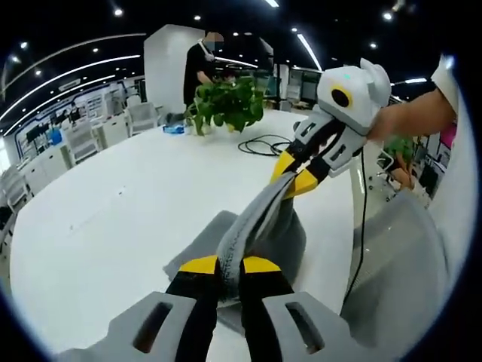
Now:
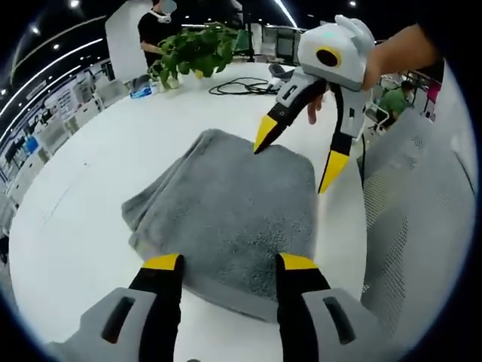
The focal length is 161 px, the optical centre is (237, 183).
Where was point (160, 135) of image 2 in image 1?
[194, 187]
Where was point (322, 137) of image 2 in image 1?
[329, 208]
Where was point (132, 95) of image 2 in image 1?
[164, 129]
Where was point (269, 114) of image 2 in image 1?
moved
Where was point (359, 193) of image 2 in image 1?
[348, 259]
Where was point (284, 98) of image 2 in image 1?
moved
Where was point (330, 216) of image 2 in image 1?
[320, 276]
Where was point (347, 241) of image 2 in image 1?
[329, 295]
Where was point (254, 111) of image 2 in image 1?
hidden
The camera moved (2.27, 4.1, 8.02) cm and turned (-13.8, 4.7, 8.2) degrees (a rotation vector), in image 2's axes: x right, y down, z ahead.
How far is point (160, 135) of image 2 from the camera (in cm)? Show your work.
Same point in image 1: (194, 187)
Lens distortion: too large to triangulate
Estimated depth ≈ 33.0 cm
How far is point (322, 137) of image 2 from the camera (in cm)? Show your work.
Same point in image 1: (329, 208)
Lens distortion: too large to triangulate
Estimated depth ≈ 29.7 cm
